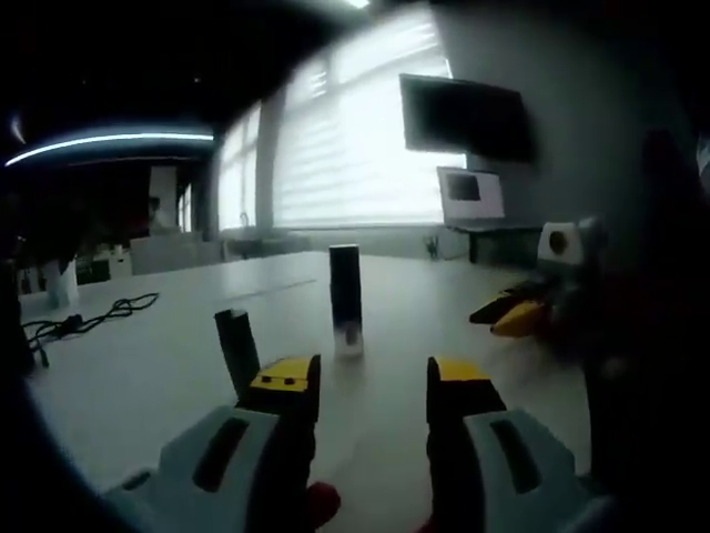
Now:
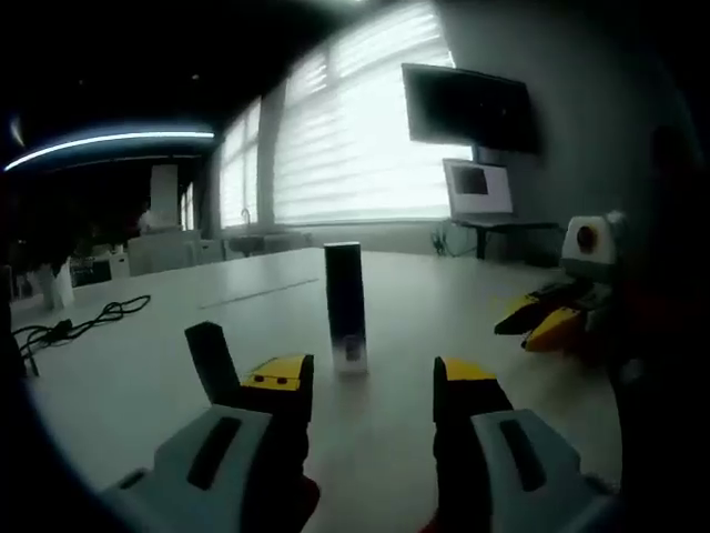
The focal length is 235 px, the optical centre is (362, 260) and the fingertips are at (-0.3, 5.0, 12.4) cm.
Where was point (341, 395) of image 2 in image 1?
[341, 380]
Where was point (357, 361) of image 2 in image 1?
[356, 346]
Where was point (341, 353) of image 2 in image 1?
[341, 338]
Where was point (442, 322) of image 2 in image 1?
[434, 320]
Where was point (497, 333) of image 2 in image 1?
[473, 322]
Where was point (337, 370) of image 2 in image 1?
[338, 356]
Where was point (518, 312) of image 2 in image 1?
[491, 304]
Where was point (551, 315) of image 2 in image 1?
[517, 307]
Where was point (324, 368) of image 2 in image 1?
[326, 358]
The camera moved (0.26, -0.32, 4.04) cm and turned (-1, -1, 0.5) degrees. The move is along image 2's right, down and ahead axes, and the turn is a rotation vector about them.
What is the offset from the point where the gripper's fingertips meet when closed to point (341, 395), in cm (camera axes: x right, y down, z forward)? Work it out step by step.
In image 1: (341, 380)
Lens distortion: too large to triangulate
Estimated depth ≈ 17.5 cm
Right of the camera ≈ -1.8 cm
Down from the camera ≈ 11.5 cm
From the fingertips = (right, down, depth) - fingertips = (-1.8, 11.5, 17.5) - (-0.3, 5.0, 12.4) = (-1.5, 6.5, 5.1) cm
Between the fingers? no
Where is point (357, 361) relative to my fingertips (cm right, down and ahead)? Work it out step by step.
In image 1: (356, 346)
Lens distortion: too large to triangulate
Estimated depth ≈ 19.8 cm
Right of the camera ≈ -0.5 cm
Down from the camera ≈ 9.1 cm
From the fingertips = (right, down, depth) - fingertips = (-0.5, 9.1, 19.8) - (-0.3, 5.0, 12.4) = (-0.2, 4.1, 7.4) cm
Between the fingers? no
